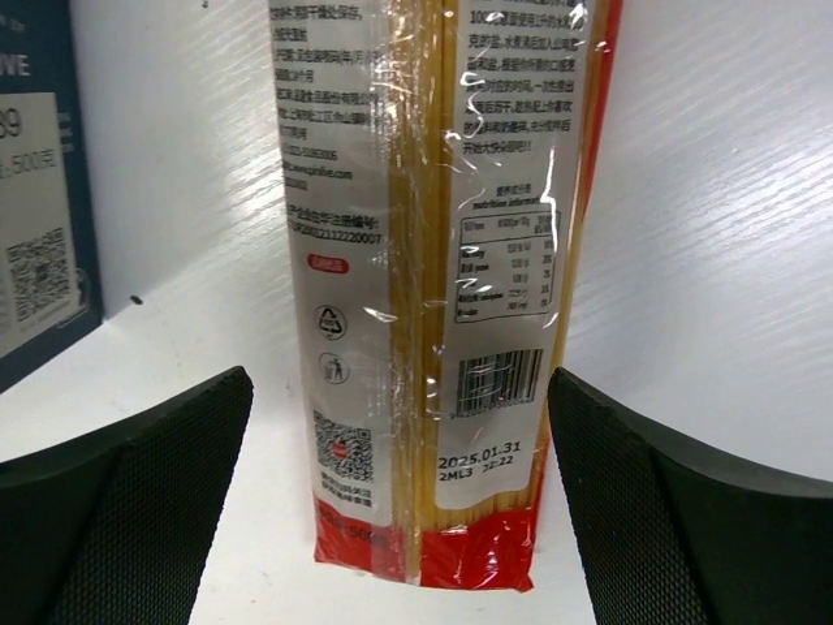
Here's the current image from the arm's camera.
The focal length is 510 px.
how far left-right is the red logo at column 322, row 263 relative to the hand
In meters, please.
Left 0.018 m.

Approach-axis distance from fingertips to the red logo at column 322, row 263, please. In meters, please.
~0.012 m.

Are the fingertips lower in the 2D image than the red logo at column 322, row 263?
Yes.

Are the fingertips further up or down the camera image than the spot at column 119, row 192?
Down.

